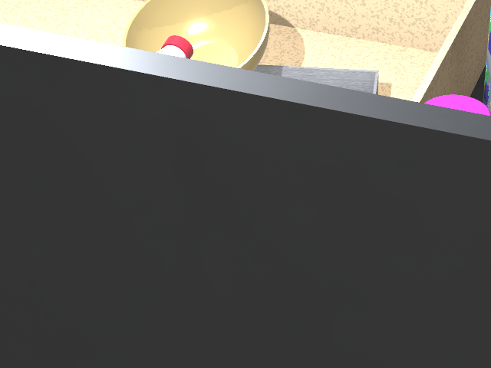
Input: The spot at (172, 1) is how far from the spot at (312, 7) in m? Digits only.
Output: 0.2
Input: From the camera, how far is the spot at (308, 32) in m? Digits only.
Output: 1.6
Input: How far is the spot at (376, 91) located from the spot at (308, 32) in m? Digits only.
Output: 0.2
